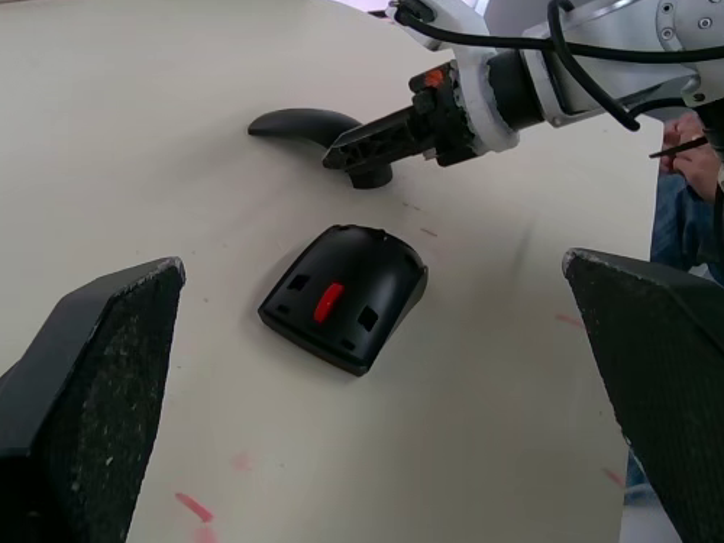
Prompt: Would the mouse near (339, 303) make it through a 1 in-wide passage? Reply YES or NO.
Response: NO

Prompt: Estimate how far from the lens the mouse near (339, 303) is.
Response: 252 mm or so.

